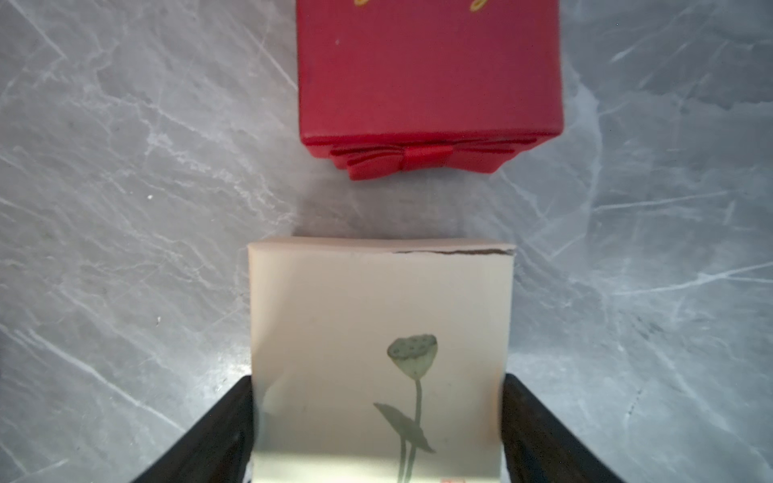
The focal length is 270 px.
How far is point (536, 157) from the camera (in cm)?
12.3
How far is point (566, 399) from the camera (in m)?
0.131
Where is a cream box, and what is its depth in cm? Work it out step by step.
Pixel: (376, 300)
Edge pixels: (251, 360), (507, 360)
Apparent size = 507 - 251 = 256 px
Physical size ≈ 8.3 cm
Depth = focal length × physical size / apparent size = 270 × 8.3 / 256 = 8.8 cm
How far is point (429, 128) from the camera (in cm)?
8.5
